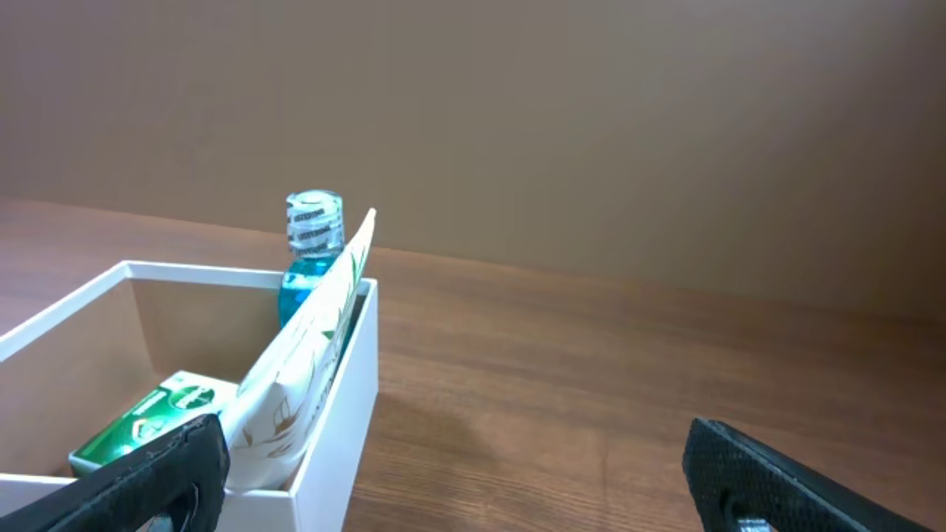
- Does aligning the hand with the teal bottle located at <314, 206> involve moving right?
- No.
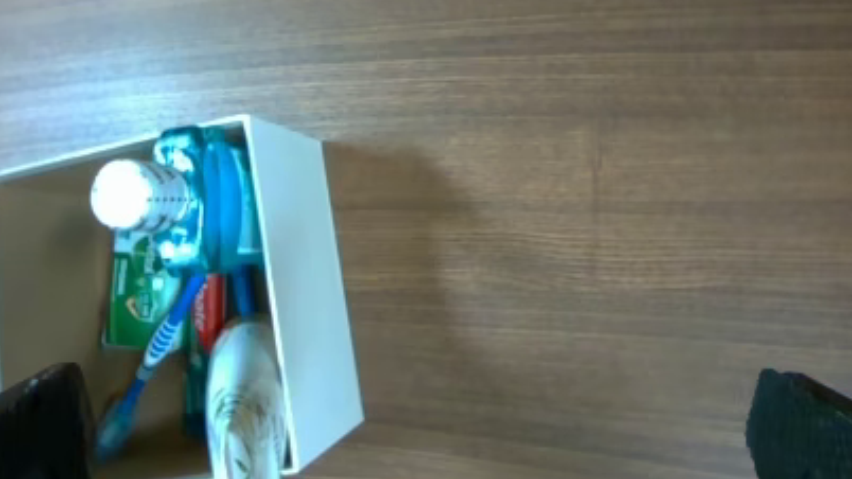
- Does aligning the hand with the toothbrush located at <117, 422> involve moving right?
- No.
